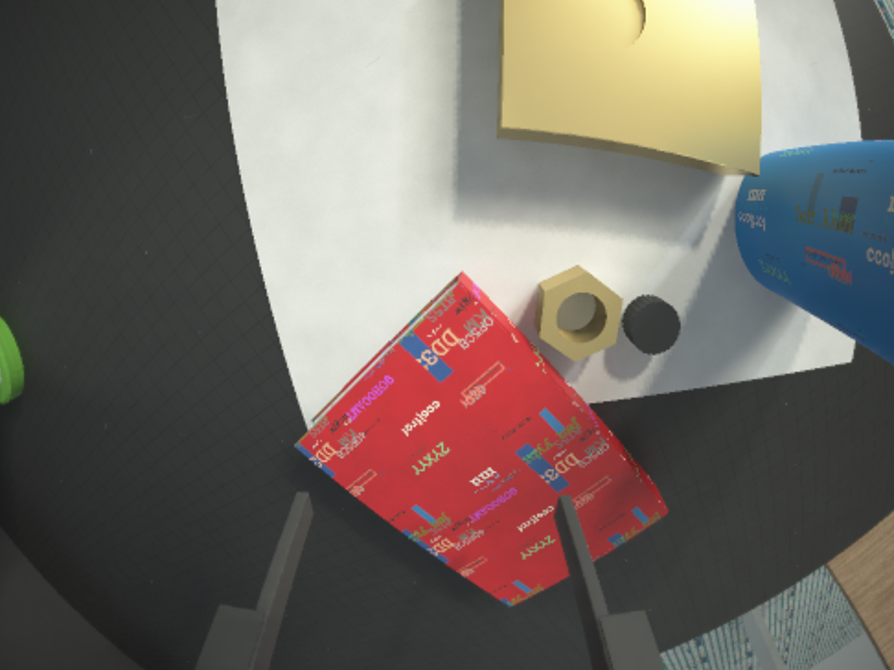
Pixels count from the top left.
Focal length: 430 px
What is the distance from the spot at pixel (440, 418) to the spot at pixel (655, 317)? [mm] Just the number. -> 119
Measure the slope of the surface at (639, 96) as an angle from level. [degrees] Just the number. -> 0
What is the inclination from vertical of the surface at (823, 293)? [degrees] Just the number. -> 2
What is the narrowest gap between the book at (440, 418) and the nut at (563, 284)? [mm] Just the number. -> 7
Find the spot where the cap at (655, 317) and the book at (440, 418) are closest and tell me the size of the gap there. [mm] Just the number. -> 41
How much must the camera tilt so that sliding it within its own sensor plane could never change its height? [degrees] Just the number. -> 19
